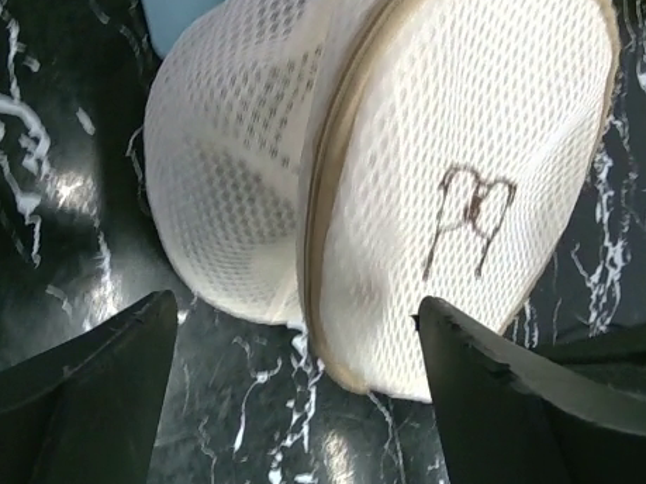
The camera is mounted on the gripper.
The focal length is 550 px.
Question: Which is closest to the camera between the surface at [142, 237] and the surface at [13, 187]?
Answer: surface at [13, 187]

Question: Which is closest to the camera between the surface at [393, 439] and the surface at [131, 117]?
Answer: surface at [131, 117]

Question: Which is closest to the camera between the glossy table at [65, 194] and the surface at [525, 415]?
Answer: surface at [525, 415]

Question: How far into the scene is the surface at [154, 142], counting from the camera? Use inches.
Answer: 8.1

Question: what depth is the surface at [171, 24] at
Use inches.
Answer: 9.1

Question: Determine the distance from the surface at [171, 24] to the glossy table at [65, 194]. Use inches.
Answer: 3.3

